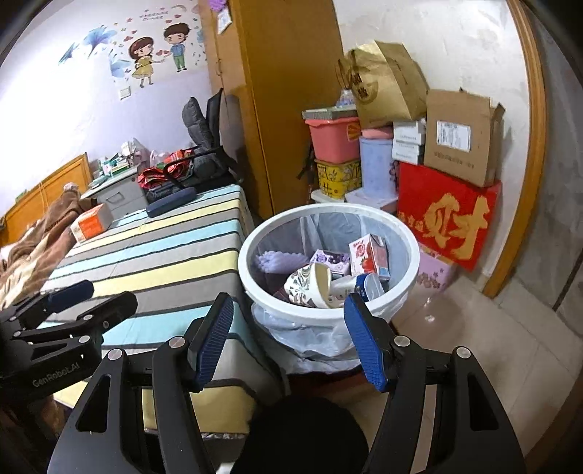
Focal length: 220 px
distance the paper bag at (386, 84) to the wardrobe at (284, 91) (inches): 19
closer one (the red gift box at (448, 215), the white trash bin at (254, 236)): white trash bin
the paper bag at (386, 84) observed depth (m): 0.54
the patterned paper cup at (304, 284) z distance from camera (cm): 24
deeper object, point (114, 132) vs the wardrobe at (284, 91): point (114, 132)
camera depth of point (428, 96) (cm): 48
